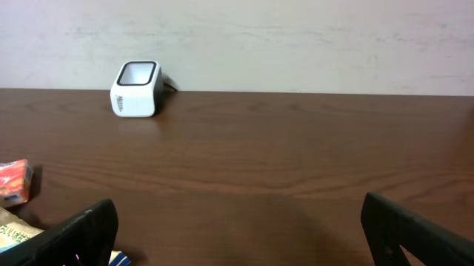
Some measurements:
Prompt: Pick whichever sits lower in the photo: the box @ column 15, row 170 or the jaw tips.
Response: the jaw tips

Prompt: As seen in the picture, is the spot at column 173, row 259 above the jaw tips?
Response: no

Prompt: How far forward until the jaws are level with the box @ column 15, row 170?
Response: 19.7 cm

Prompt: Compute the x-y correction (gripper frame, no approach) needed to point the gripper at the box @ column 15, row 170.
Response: 29.7 cm to the left and 10.9 cm down

